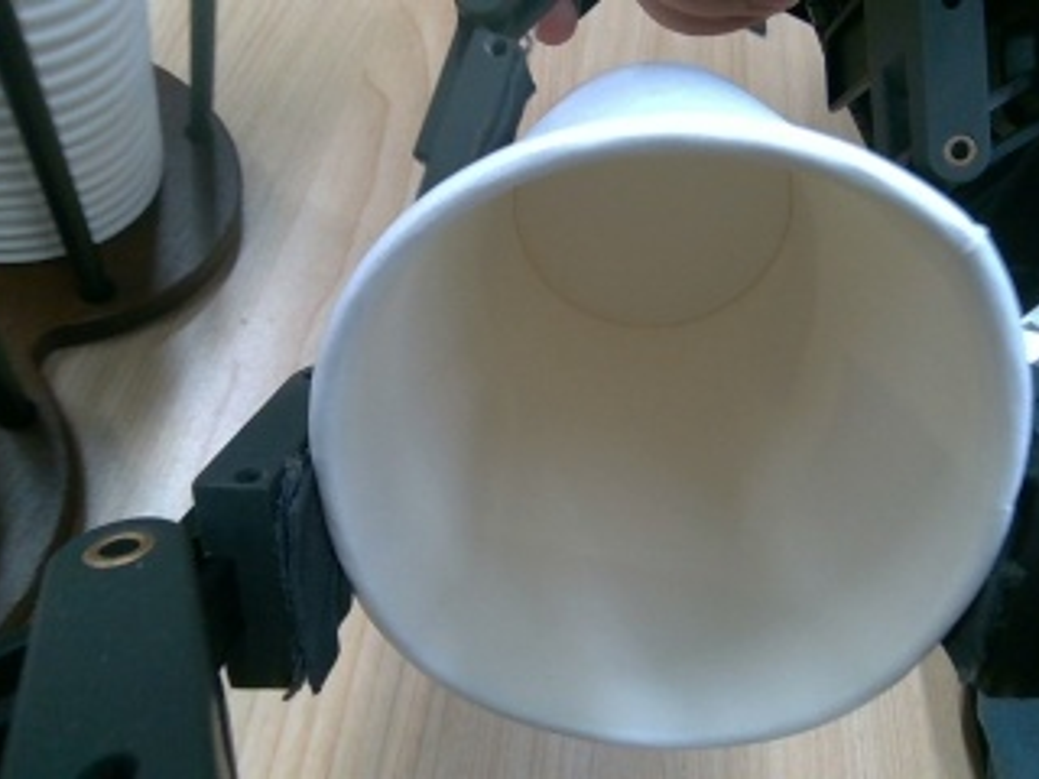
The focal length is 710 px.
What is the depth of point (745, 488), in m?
0.10
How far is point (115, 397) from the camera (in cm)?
18.3
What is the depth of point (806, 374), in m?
0.10
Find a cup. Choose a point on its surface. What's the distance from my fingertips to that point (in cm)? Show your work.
Where the fingertips would meet: pixel (599, 436), depth ~ 11.4 cm
Cup: pixel (663, 439), depth ~ 12.1 cm
Ahead = object depth - fingertip depth = 12.1 - 11.4 = 0.7 cm
Right of the fingertips ~ 1.2 cm
Down from the fingertips ~ 0.1 cm
Distance = sqrt(ahead**2 + right**2 + down**2) = sqrt(0.7**2 + 1.2**2 + 0.1**2) = 1.4 cm
